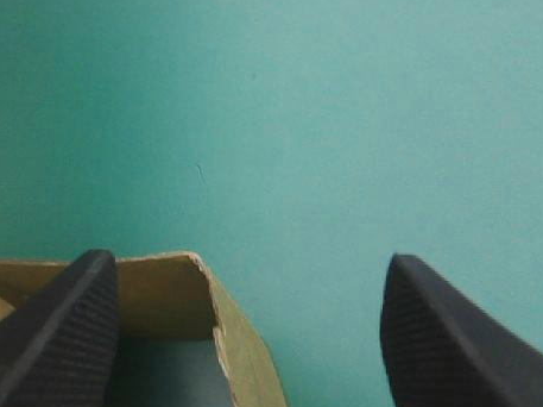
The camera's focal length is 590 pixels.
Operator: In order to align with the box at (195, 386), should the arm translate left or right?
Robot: left
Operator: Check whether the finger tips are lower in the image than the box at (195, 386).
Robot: no
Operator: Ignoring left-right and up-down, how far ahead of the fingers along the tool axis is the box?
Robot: around 199 millimetres
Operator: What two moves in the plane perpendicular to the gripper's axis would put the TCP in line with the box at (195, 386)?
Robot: left: 33 millimetres, then down: 212 millimetres
